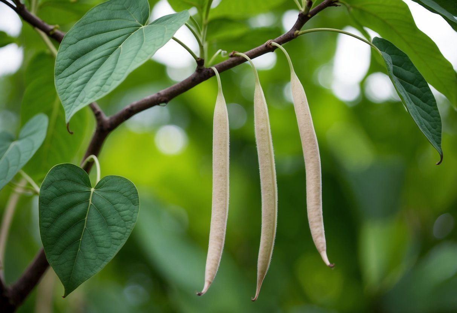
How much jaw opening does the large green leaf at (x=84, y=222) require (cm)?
7.8

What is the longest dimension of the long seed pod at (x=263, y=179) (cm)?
19.2

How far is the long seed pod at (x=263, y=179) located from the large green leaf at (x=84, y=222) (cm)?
15.7

